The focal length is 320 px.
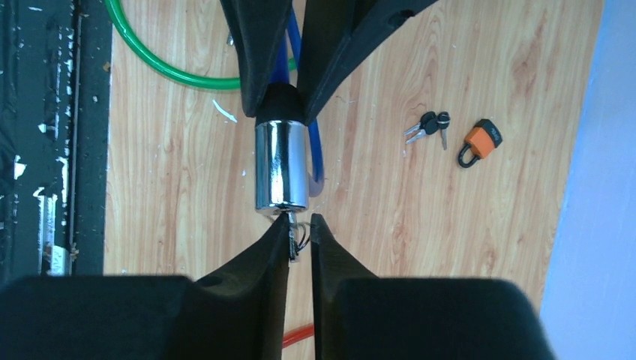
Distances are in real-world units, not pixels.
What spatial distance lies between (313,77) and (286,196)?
5.3 centimetres

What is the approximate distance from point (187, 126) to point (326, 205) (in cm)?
18.9

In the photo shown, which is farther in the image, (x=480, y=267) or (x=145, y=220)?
(x=480, y=267)

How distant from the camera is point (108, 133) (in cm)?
32.1

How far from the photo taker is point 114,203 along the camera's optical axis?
12.98 inches

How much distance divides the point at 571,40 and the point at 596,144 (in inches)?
7.00

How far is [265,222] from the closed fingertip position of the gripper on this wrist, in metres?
0.248

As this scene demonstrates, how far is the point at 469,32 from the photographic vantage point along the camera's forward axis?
1.482ft

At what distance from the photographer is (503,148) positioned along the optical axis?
0.506 m

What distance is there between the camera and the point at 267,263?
0.087m

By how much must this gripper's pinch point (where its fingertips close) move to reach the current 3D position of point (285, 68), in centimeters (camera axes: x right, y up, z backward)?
(-0.9, 7.4, -1.1)

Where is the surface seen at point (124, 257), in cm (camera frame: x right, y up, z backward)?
(-20.3, -8.5, -34.1)

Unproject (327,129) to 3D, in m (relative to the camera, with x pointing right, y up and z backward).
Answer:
(0.015, 0.060, -0.400)

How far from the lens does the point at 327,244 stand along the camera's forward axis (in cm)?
10.1

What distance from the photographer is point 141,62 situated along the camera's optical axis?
320 millimetres

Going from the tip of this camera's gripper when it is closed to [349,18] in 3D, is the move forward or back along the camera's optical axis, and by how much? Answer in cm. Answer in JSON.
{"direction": "back", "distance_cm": 4.0}

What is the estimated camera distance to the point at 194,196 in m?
0.357

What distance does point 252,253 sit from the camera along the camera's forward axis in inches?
3.67

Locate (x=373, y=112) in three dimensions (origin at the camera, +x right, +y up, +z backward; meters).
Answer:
(0.076, 0.085, -0.418)

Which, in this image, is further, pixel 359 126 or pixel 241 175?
pixel 359 126

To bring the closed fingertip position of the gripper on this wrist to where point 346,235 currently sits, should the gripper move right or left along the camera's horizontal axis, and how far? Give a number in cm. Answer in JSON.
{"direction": "right", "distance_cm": 4.7}

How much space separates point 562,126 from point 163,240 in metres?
0.639

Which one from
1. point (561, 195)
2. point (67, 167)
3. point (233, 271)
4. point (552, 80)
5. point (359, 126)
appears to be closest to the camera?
point (233, 271)

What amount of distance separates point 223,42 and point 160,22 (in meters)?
0.063

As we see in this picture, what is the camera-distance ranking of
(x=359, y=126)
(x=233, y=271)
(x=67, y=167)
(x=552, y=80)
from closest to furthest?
(x=233, y=271), (x=67, y=167), (x=359, y=126), (x=552, y=80)

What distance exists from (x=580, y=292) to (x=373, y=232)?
0.403m

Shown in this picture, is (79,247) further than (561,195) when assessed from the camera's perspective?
No
